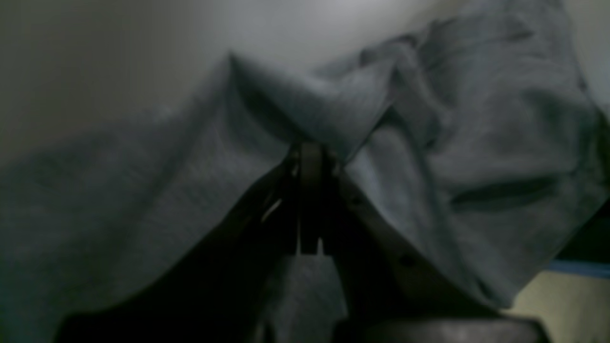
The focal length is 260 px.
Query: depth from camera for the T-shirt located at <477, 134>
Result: About 18 centimeters.
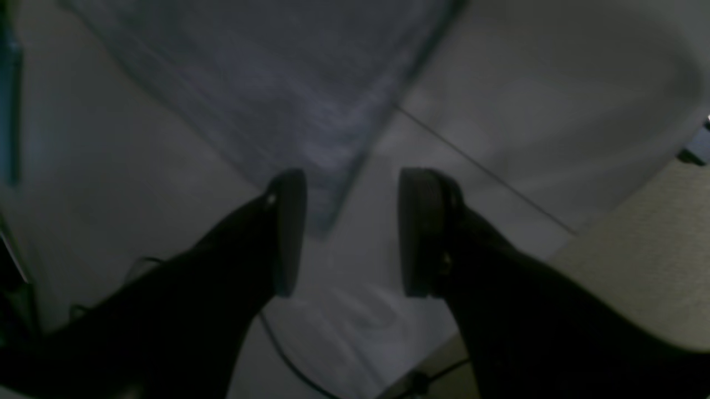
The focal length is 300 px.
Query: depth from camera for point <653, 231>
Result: About 68 centimeters.
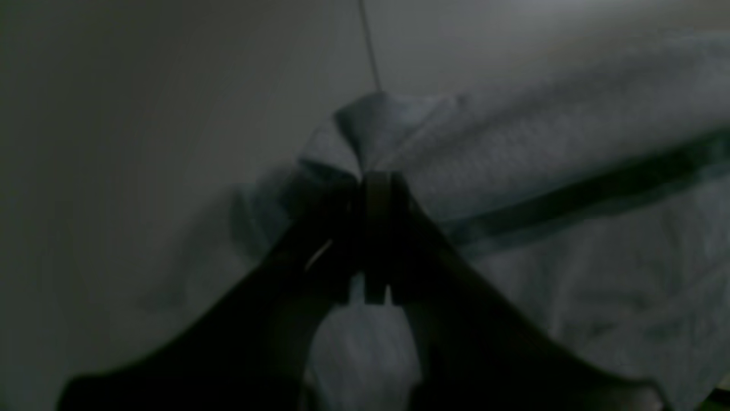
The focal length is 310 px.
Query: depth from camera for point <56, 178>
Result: About 14 centimeters.
